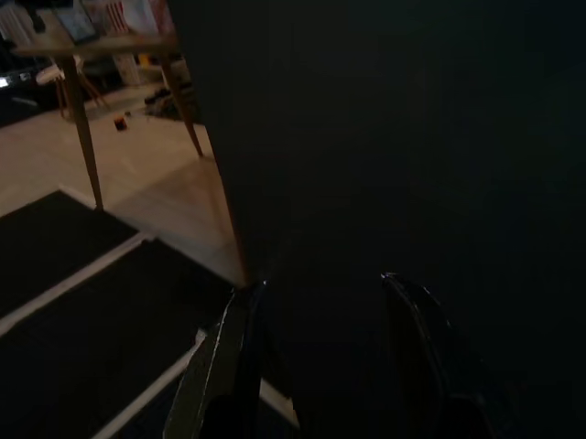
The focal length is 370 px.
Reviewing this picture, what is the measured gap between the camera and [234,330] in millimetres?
82

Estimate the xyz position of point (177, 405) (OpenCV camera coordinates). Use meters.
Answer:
(-0.022, 0.036, 0.069)

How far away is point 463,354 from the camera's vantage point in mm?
74

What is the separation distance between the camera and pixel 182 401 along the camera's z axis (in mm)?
69

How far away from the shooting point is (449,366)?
0.230ft

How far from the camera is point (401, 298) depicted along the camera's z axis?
0.303 ft

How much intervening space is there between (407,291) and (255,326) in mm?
40

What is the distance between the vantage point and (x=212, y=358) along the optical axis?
0.247 feet

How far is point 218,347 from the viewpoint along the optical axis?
7.7cm

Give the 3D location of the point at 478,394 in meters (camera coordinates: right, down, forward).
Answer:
(0.033, 0.032, 0.065)

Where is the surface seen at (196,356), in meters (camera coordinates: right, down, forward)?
(-0.020, 0.030, 0.078)

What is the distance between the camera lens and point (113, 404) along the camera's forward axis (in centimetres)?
84.8

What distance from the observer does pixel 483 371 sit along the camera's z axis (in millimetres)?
71
